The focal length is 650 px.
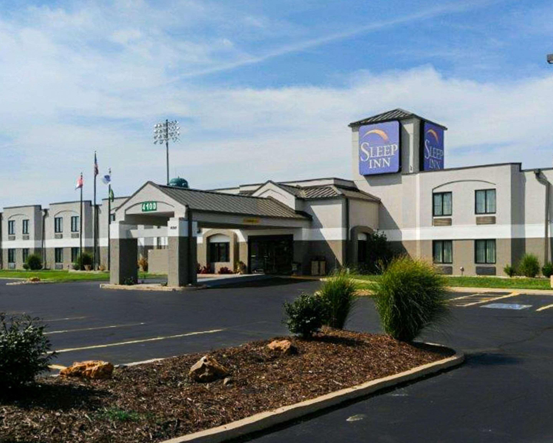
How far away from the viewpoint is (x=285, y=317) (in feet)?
58.3

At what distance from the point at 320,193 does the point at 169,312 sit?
21746 millimetres

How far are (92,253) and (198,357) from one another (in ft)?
174

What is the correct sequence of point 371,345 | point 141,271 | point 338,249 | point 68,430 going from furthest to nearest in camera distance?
point 141,271, point 338,249, point 371,345, point 68,430

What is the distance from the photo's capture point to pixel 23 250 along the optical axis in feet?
219

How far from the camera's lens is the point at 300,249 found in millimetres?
40219

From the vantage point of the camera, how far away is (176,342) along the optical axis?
43.1ft

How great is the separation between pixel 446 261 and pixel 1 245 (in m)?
50.3

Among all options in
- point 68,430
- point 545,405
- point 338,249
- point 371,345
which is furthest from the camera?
point 338,249

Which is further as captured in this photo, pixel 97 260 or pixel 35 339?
pixel 97 260

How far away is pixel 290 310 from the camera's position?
37.1 feet

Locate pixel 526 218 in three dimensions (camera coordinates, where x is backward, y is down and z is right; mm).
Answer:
(-36219, -156, 13987)

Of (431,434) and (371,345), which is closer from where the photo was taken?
(431,434)

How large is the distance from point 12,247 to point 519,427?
6817 cm

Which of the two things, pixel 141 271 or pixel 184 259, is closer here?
pixel 184 259

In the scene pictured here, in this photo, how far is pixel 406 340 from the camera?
1159 centimetres

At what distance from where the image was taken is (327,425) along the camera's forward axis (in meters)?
7.28

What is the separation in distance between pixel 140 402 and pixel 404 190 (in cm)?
3549

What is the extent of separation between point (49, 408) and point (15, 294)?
2635 cm

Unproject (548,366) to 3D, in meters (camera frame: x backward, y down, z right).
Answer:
(-10.84, 2.43, 4.55)

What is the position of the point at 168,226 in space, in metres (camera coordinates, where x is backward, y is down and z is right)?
(-32.75, 0.25, -5.48)

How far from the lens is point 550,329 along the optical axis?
1587 cm

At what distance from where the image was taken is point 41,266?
63.6m
